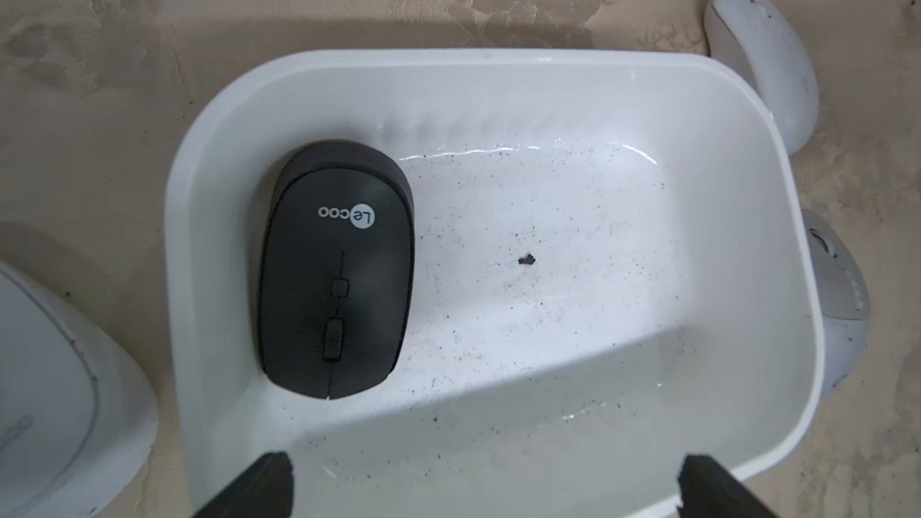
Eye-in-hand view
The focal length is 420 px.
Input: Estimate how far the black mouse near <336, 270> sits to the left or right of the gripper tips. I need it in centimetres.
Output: left by 5.7 cm
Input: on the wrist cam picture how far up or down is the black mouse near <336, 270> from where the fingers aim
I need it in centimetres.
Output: up by 0.8 cm
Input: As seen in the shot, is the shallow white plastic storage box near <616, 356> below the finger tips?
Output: no
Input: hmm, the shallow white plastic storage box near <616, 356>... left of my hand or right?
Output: right
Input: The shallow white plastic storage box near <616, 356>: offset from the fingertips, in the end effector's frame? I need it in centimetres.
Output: right by 6.6 cm, down by 6.6 cm, forward by 11.0 cm
